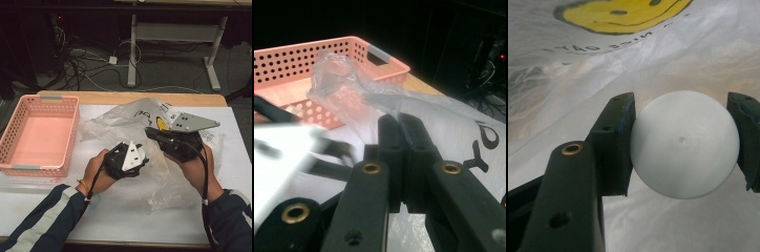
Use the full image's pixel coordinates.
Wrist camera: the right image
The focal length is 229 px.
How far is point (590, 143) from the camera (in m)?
0.081
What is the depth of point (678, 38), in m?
0.279
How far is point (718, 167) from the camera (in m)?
0.089
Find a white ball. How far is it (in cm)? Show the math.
Pixel: (685, 143)
Edges: (631, 144), (739, 144)
Apparent size = 739 − 631 = 108 px
Real size ≈ 4.5 cm
Depth = focal length × real size / apparent size = 229 × 4.5 / 108 = 9.5 cm
